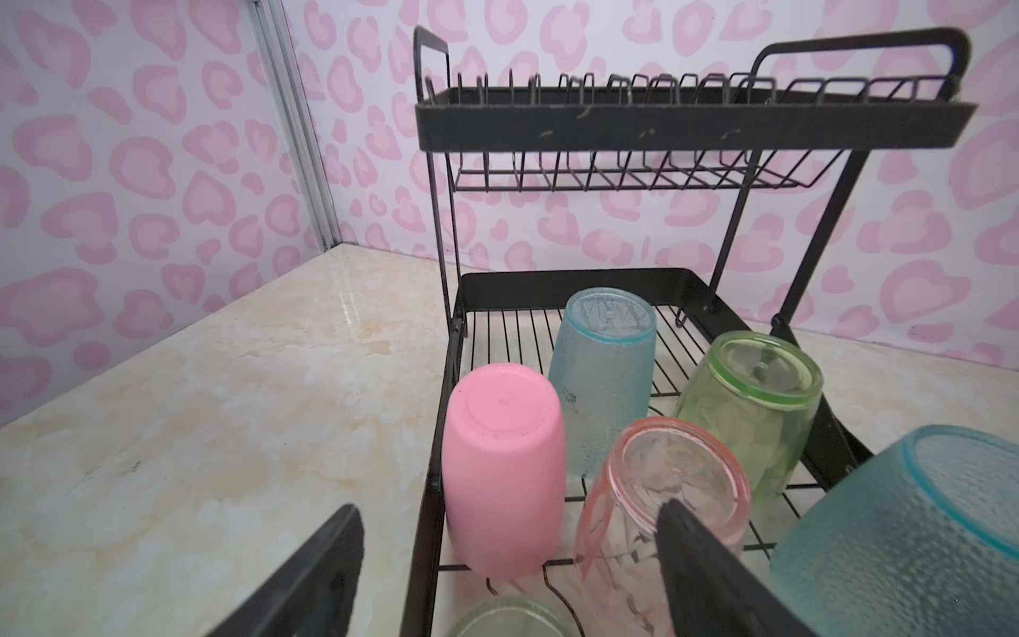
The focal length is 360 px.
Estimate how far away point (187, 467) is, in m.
0.304
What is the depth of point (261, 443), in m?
0.325
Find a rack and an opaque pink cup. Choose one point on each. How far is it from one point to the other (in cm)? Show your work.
Rack: at (716, 131), depth: about 16.3 cm
Opaque pink cup: at (504, 441), depth: about 16.7 cm
Offset in the image plane: about 16.5 cm
Depth offset = 16.7 - 16.3 = 0.4 cm
Total distance = sqrt(offset in the image plane^2 + depth offset^2) = sqrt(16.5^2 + 0.4^2) = 16.5 cm
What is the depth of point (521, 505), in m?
0.179
